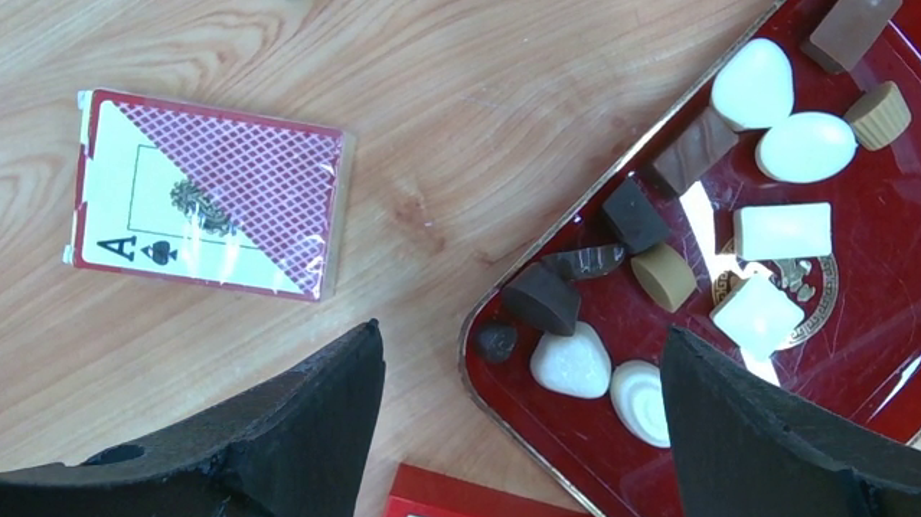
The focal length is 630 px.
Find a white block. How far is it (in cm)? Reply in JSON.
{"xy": [781, 231], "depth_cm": 24.4}
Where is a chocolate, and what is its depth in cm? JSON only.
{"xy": [849, 29], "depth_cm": 24.1}
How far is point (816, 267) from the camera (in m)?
0.26
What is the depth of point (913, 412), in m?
0.26
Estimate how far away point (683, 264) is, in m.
0.24
